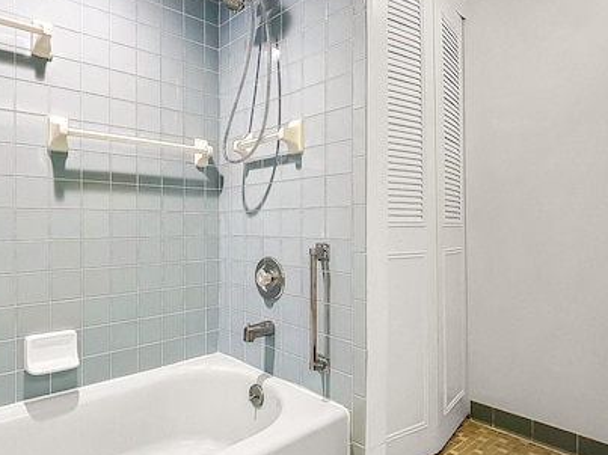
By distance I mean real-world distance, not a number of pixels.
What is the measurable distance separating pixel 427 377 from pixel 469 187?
1.08 meters

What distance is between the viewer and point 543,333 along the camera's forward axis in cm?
222

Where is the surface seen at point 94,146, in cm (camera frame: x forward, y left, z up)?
(157, 88, 34)

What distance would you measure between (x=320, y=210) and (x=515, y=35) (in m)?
1.53

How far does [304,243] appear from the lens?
1.68 metres

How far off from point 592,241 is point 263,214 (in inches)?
59.6

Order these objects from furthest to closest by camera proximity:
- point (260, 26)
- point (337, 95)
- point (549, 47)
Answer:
point (549, 47) → point (260, 26) → point (337, 95)

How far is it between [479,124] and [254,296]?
5.15ft

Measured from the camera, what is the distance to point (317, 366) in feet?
5.13

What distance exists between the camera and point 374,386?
1.51 metres

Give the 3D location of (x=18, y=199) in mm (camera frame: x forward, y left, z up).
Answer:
(1365, 1066, 104)

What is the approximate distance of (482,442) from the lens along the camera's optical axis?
2.19 meters

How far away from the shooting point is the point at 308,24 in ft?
5.42

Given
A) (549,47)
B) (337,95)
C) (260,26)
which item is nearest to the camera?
(337,95)

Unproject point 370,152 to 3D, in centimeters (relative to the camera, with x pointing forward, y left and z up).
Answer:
(149, -22, 27)

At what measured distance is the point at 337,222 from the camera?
157 centimetres

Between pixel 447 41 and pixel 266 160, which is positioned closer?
pixel 266 160

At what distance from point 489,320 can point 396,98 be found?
4.40 feet

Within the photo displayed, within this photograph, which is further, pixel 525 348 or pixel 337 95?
pixel 525 348

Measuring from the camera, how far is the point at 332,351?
61.8 inches

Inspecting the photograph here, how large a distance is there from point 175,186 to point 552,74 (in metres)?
1.92

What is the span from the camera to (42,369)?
1.38 metres

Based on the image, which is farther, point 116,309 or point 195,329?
point 195,329
